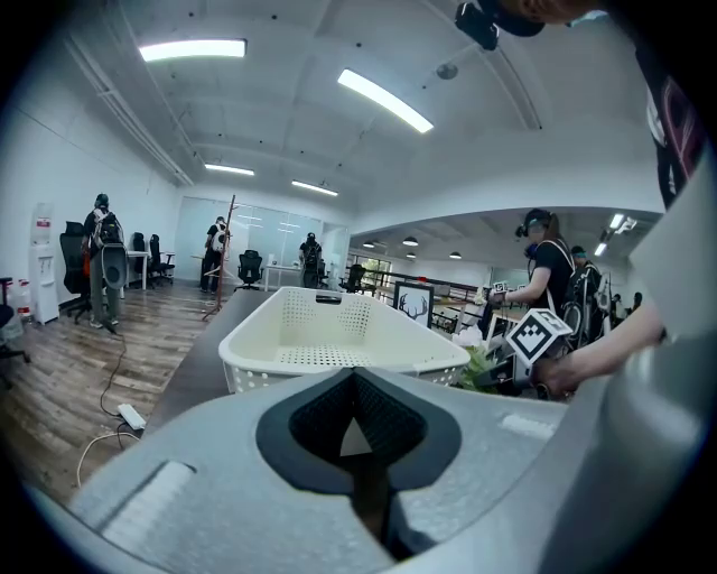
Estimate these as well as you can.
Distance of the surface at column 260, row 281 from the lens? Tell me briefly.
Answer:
Maybe 4.05 m.
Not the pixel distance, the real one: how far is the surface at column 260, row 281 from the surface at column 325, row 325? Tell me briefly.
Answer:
Roughly 4.29 m in a straight line.
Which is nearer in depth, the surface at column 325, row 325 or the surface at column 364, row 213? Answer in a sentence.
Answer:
The surface at column 325, row 325 is nearer the lens.
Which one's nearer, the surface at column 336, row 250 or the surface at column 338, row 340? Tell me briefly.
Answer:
the surface at column 338, row 340
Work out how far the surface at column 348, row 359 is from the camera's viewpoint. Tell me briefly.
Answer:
0.39 m.
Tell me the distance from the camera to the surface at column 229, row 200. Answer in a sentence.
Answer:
It's about 3.80 m away.
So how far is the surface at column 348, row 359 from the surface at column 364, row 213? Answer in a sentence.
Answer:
They're about 5.30 m apart.
